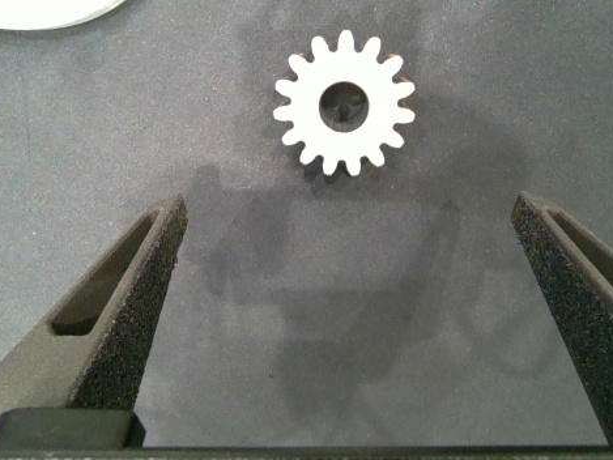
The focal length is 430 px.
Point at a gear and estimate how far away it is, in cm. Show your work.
Pixel: (347, 67)
Opposite edges: (296, 55), (384, 142)
Apparent size = √((384 − 296)² + (142 − 55)²) = 124 px
Physical size ≈ 3.7 cm
Distance from the camera = focal length × physical size / apparent size = 430 × 3.7 / 124 = 12.8 cm
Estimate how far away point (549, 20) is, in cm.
13.5
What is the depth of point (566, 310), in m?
0.099
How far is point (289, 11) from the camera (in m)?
0.140
